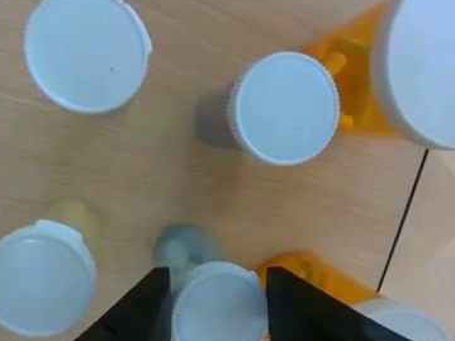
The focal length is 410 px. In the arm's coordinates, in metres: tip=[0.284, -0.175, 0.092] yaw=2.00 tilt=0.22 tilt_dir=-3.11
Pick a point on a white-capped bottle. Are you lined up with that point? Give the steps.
White-capped bottle: at (218, 315)
Spot straight below the gripper: (227, 288)
Gap right in the picture ≈ -0.002 m
Gap up in the picture ≈ -0.005 m
Picture right, in the arm's axes = (cos(yaw), sin(yaw)) = (cos(2.00), sin(2.00)) = (-0.416, 0.909)
Picture up, in the arm's axes = (-sin(yaw), cos(yaw)) = (-0.909, -0.416)
Move = gap right × picture right + gap up × picture up = -0.002 × (-0.416, 0.909) + (-0.005) × (-0.909, -0.416) = (0.005, 0.000) m
Target = tip + move = (0.284, -0.175) + (0.005, 0.000) = (0.289, -0.175) m
Distance to move = √(0.005² + 0.000²) = 0.005 m
Lined up (within 0.02 m)? 0.005 < 0.02, so yes
